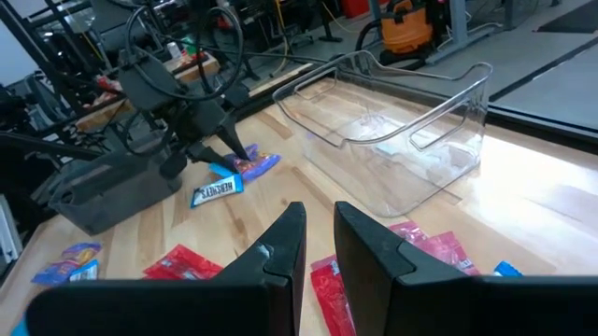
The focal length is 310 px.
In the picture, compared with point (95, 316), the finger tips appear higher.
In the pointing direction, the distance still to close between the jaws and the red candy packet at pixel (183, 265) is 173 mm.
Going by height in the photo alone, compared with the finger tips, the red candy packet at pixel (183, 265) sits lower.
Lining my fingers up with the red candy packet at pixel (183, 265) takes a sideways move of 135 mm to the left.
